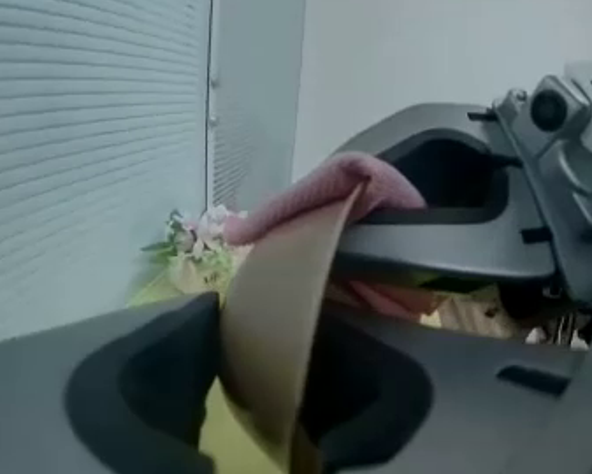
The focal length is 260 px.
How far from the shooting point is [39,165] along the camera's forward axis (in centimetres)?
23.6

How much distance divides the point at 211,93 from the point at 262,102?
382 mm

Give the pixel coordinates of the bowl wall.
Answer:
(273, 316)

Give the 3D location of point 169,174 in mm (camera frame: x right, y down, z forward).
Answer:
(-267, -125, 509)

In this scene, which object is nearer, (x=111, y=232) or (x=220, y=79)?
(x=111, y=232)

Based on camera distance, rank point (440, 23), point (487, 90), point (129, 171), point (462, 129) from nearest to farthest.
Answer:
point (462, 129)
point (129, 171)
point (440, 23)
point (487, 90)

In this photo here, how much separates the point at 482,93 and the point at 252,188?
1.46 m

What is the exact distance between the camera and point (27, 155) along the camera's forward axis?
0.21m

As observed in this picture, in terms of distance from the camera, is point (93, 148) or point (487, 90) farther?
point (487, 90)

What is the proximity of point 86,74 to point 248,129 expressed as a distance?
0.61 m

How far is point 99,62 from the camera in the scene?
25.8cm

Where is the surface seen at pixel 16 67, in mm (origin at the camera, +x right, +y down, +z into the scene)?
(-314, -174, 155)

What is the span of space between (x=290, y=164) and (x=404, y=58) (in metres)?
0.90

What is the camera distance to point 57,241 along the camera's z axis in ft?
0.98

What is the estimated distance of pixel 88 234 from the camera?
352 mm

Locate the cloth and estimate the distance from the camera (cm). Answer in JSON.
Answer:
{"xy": [325, 193], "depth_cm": 8.5}

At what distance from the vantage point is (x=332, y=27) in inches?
46.84

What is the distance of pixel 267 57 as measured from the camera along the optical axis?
0.82m

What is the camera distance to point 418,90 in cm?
132.3
